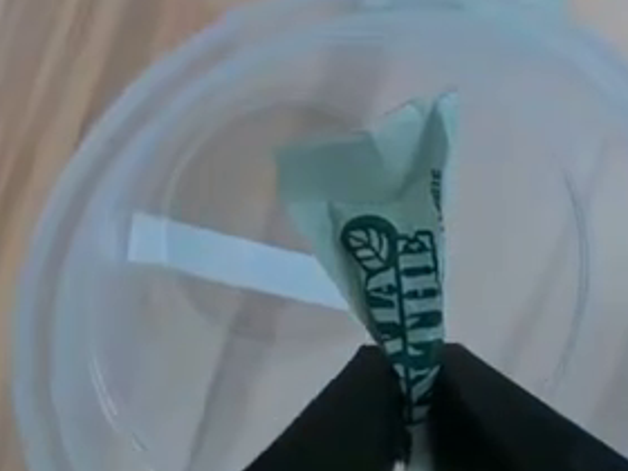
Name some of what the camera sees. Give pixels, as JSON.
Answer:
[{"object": "clear plastic cup", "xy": [81, 223]}, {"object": "pale green-and-white wrapper", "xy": [391, 211]}]

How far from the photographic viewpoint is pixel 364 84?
0.577 ft

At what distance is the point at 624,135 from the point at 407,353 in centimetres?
12.7

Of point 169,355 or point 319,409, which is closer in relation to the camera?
point 319,409

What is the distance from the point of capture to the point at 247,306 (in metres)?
0.183

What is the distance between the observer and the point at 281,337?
0.187 m

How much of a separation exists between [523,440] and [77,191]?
12.6cm

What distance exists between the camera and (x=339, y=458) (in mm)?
69

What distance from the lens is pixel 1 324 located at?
6.77 inches

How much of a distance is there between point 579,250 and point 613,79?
4.7cm

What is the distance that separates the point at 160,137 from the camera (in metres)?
0.169

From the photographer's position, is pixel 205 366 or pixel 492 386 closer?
pixel 492 386

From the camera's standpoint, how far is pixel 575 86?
0.617ft

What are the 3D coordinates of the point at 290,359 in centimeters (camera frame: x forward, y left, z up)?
(19.0, 0.6, -3.3)

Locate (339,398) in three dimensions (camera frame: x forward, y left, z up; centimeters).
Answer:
(8.5, -0.3, -1.9)

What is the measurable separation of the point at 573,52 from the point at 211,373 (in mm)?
124

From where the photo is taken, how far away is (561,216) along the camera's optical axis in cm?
19.6
